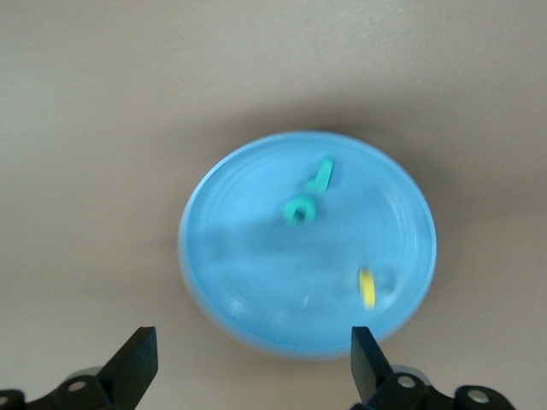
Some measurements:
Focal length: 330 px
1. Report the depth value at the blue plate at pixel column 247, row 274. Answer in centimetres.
Roughly 29.1 cm.
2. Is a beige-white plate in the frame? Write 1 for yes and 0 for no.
0
